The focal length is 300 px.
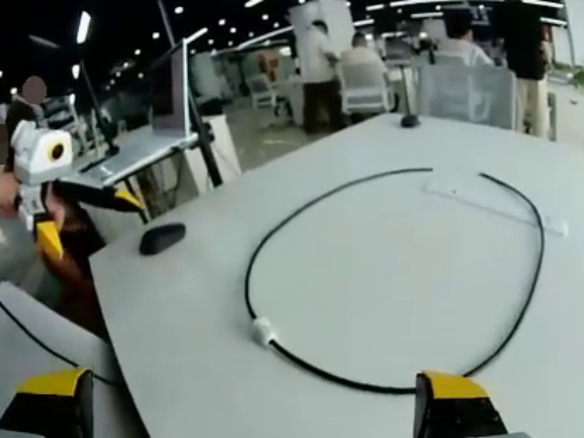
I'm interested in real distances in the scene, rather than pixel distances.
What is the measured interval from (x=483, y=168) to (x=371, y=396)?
590 mm

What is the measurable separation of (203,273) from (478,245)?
419 millimetres

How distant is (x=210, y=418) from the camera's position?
0.228 metres

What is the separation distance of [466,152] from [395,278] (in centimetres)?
52.3

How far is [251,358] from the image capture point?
0.955 feet

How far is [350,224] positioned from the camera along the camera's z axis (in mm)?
491

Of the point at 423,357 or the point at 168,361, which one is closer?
the point at 423,357

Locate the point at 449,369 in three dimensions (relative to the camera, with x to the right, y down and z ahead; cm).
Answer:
(15.9, 14.1, 23.5)

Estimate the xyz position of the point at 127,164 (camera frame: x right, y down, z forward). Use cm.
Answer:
(-37.1, -13.1, 60.4)

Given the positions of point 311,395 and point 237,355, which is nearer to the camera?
point 311,395

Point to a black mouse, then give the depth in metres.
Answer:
(161,238), 0.512 metres

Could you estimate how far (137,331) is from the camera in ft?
1.113

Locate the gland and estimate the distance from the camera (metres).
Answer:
(261, 333), 0.309 metres

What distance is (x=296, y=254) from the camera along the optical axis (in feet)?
1.462

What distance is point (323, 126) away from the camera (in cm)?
392.3

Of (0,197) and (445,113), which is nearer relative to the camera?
(0,197)

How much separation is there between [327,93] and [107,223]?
3.002 meters

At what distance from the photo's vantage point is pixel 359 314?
323mm

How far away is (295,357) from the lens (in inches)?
11.05
